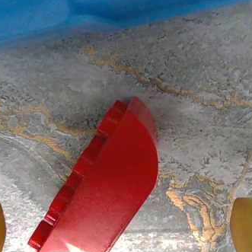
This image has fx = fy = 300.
Prompt: What does the arm have to do, in the gripper's frame, to bring its fingertips to the red curved lego at (103, 197), in inches? Answer in JSON. Use signs: + is left and down and forward.
Response: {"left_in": 0.2, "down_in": -0.3, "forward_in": 0.0}

